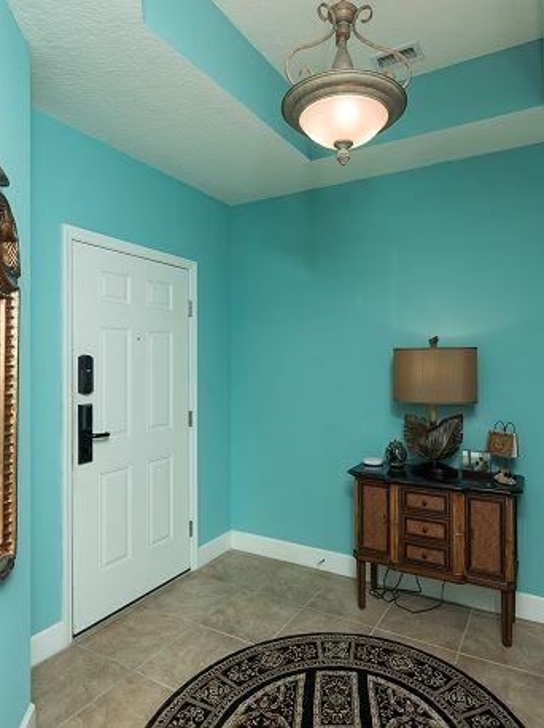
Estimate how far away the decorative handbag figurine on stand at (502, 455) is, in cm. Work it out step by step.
Endpoints: (503, 421), (503, 484)
Actual size ≈ 34.0 cm
Size in pixels = 484 - 421 = 63 px
Focal length ≈ 480 px
Distance from the camera = focal length * actual size / size in pixels = 480 * 34.0 / 63 = 259.0 cm
